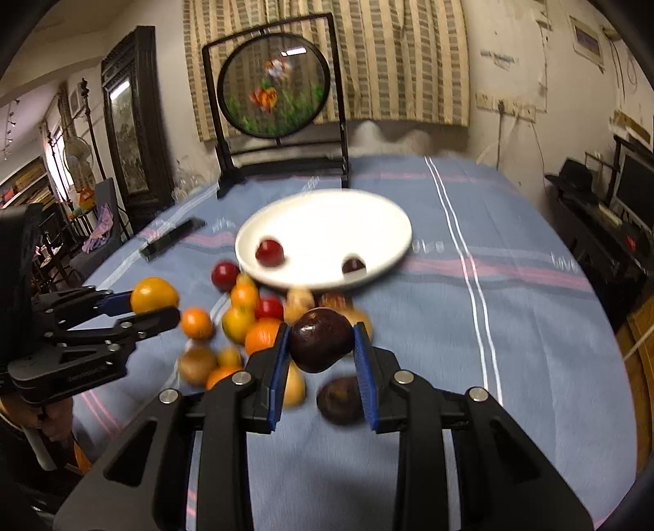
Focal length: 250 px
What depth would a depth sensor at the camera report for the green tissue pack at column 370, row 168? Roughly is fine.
not in frame
